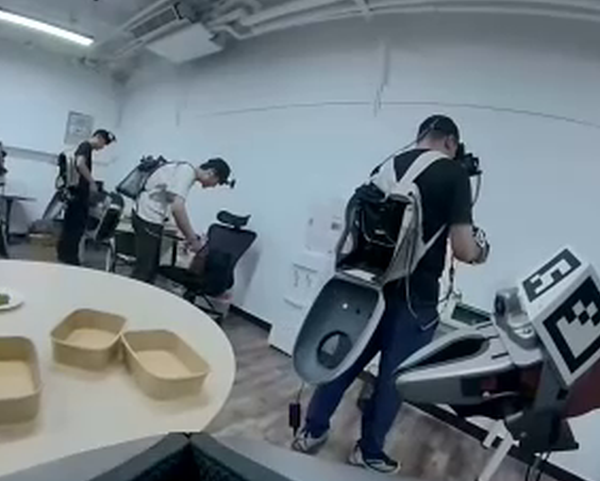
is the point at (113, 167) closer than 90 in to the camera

nope

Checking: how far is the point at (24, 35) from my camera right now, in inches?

117.9 in, roughly.

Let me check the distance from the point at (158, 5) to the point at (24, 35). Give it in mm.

It comes to 2304 mm.

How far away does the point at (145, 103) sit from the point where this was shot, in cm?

424.6 cm or so.

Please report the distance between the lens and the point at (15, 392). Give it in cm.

Looks like 28.5 cm.

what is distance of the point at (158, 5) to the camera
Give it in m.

Close to 2.728 m.

